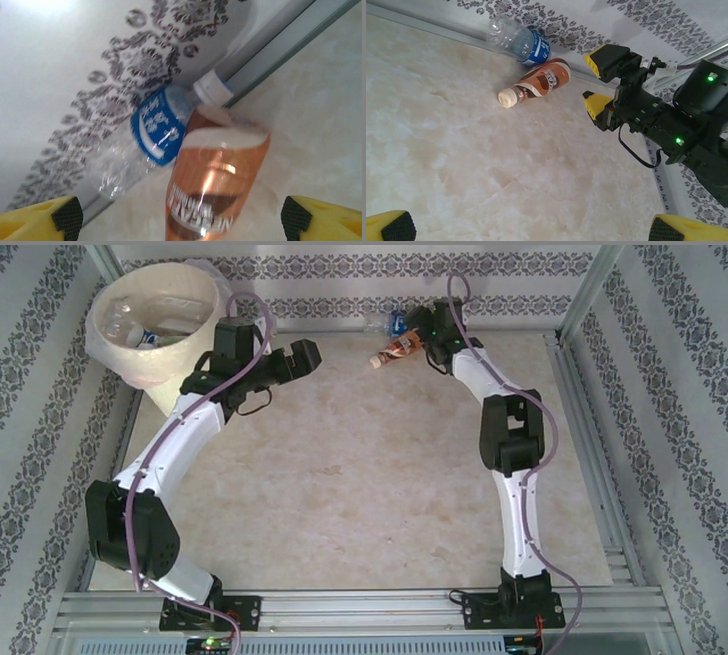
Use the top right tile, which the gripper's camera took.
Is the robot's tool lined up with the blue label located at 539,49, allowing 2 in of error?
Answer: Yep
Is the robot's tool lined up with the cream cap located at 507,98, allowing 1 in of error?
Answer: Nope
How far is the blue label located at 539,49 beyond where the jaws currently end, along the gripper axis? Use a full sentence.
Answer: Along the gripper's pointing direction, the blue label located at 539,49 lies ahead of the fingertips by 42.1 cm.
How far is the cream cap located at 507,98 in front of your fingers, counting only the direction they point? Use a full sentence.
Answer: The gripper's remaining advance to be level with the cream cap located at 507,98 is 33.1 cm.
